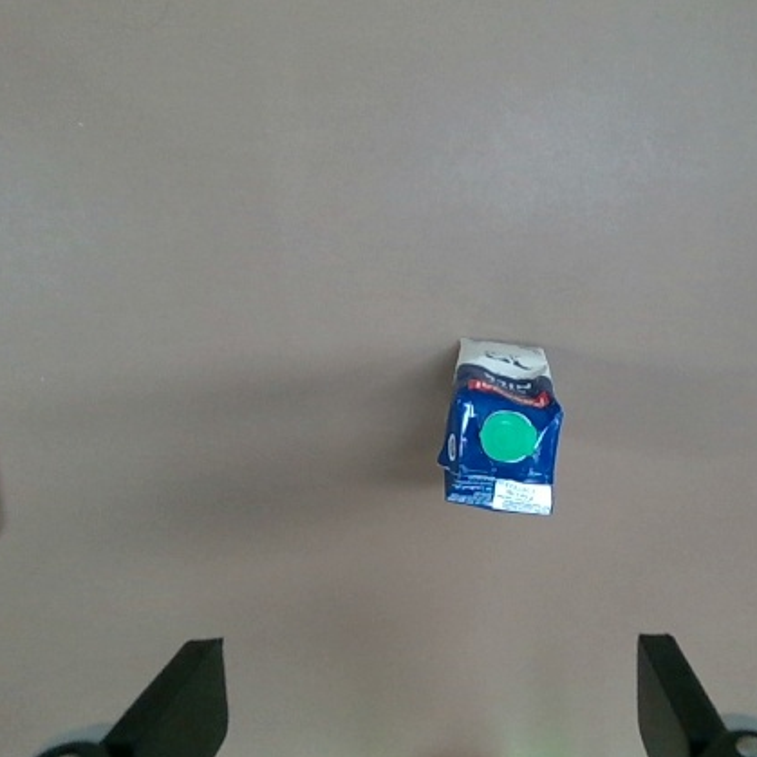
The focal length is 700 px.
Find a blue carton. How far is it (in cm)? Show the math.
Position in the image: (499, 452)
Edges: (449, 421), (559, 433)
Apparent size = √((559 - 449)² + (433 - 421)²) = 111 px
True size ≈ 7.1 cm
Distance from the camera = focal length · true size / apparent size = 700 · 7.1 / 111 = 44.8 cm
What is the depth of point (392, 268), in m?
0.615
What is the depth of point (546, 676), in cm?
70.2
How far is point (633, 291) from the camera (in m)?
0.626
